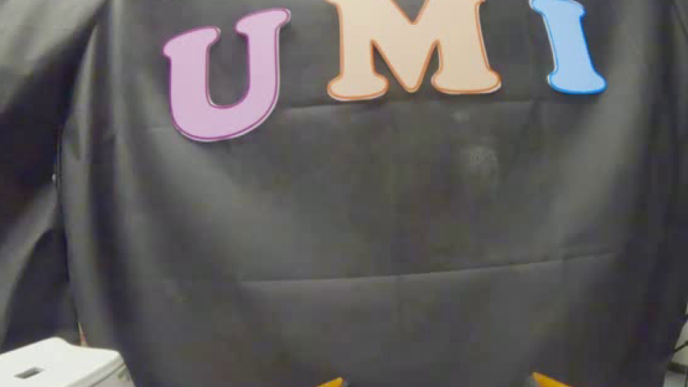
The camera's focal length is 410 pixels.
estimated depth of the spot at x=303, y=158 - 31 inches
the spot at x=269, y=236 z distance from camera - 31 inches
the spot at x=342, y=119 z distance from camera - 31 inches
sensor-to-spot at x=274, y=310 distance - 30 inches
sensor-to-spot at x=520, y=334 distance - 27 inches
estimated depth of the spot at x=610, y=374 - 26 inches
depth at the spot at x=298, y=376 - 29 inches
